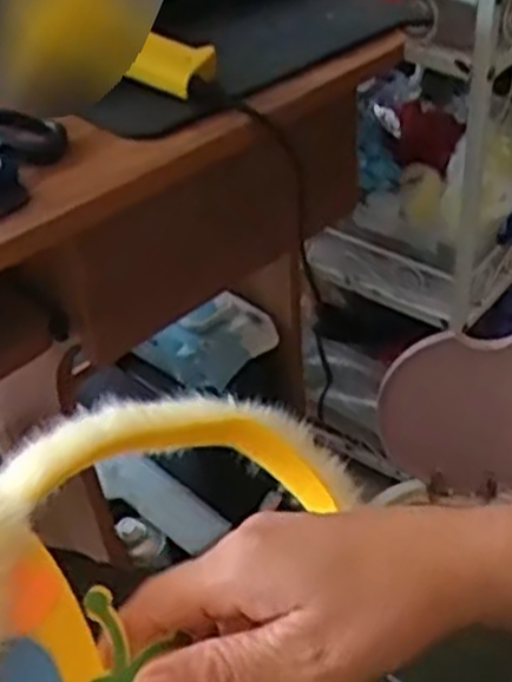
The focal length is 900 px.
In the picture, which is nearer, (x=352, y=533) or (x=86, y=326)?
(x=352, y=533)

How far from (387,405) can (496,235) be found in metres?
0.276

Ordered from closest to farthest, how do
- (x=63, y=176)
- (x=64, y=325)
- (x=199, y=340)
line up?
(x=63, y=176) → (x=64, y=325) → (x=199, y=340)

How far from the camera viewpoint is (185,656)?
0.903 feet

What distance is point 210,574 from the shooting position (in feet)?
0.957

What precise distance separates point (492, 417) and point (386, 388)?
10.3 centimetres

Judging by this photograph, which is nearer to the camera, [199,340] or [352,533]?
[352,533]

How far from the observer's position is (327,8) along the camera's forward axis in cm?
72.5

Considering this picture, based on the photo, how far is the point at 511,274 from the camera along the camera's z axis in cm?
109.0

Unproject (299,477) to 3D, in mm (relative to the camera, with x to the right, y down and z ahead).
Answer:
(18, 58, 378)

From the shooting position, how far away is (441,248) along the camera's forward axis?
38.49 inches

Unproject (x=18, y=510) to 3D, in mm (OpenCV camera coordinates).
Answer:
(-76, 56, 302)

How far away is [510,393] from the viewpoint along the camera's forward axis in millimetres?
802

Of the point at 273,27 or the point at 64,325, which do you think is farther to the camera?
the point at 273,27

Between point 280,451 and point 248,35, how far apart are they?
47.9 cm

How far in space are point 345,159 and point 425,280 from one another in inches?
12.20

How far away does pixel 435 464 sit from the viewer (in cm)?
86.9

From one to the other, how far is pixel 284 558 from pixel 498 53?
672mm

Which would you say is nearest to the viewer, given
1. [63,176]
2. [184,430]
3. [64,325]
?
[184,430]

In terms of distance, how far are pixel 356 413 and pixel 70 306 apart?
64.8 centimetres

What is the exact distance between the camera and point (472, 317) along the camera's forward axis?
1.029 meters

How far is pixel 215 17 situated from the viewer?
2.558ft

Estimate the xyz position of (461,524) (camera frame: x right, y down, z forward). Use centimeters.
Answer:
(6.7, 6.0, 28.6)
